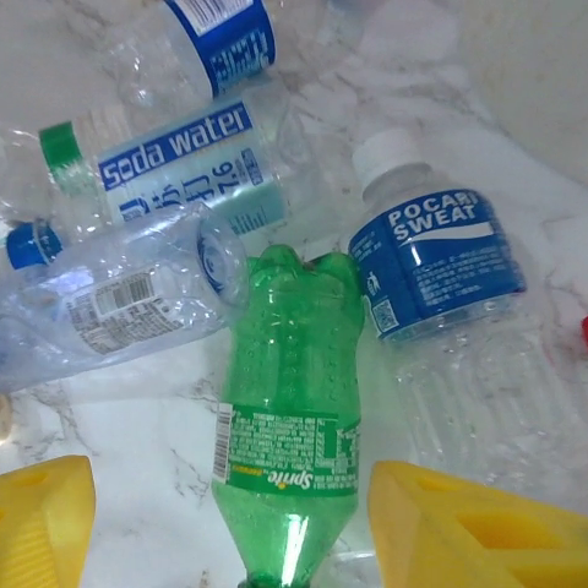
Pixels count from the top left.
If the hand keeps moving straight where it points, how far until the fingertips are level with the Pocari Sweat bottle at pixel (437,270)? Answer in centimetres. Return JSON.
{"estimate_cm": 10.0}
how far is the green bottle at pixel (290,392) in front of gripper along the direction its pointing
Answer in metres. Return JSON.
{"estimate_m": 0.085}
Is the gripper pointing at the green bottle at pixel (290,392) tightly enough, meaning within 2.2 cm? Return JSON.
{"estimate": false}
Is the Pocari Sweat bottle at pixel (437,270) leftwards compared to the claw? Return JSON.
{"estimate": false}
